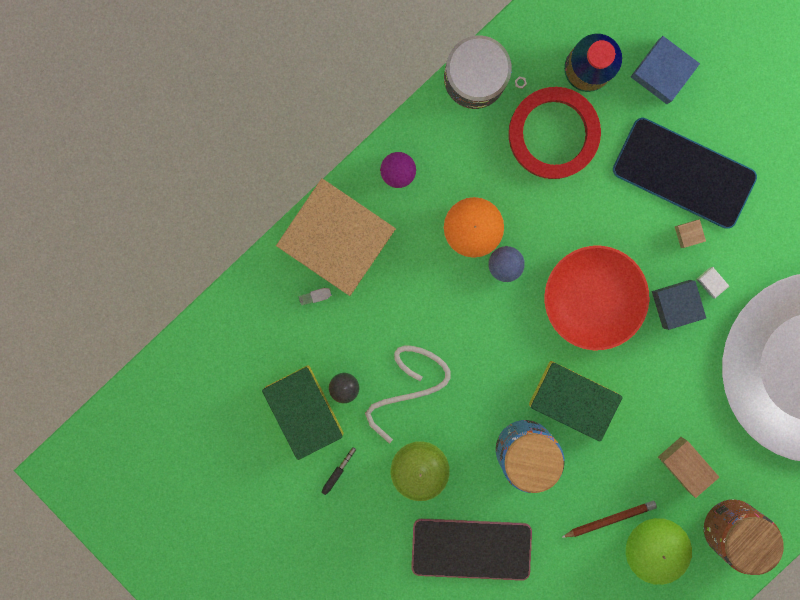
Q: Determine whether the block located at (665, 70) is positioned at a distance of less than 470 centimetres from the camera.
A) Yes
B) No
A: A
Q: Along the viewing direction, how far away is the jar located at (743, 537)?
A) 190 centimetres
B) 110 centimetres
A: A
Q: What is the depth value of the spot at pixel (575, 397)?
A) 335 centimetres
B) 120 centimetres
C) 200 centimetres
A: C
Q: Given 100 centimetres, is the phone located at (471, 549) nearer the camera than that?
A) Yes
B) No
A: B
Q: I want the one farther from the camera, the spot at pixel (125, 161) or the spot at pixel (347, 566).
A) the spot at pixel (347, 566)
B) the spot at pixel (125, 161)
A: B
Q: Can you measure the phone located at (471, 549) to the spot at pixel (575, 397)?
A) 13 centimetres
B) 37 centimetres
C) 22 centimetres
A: C
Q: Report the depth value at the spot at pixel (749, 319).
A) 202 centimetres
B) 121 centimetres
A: A
